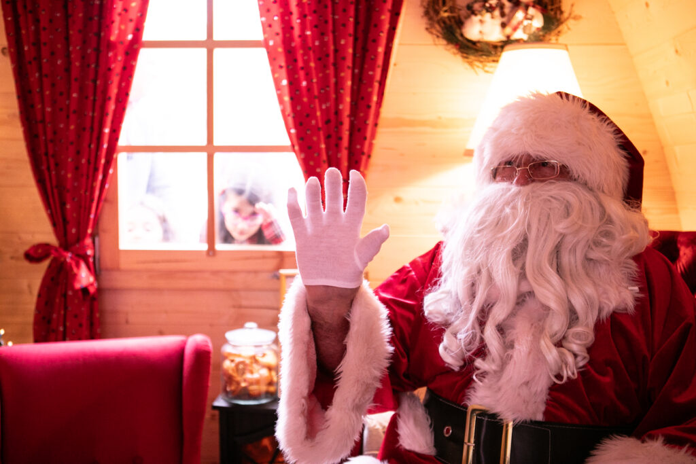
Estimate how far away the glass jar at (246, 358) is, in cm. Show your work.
Edge pixels: (249, 321), (249, 404)
Physical size ≈ 29.6 cm
Size in the image = 404 - 321 = 83 px
Focal length ≈ 570 px
Distance = focal length · physical size / size in the image = 570 · 29.6 / 83 = 203.3 cm
